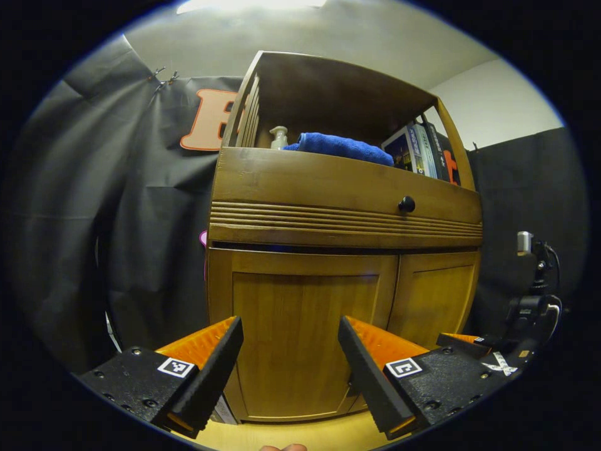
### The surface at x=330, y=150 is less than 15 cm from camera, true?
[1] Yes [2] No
2

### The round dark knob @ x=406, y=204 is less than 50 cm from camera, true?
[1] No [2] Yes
2

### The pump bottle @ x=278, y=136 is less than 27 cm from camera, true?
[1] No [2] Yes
1

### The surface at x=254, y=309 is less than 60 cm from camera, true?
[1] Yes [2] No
1

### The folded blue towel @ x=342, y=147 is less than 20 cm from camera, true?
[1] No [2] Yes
1

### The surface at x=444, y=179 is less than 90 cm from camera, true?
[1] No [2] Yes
2

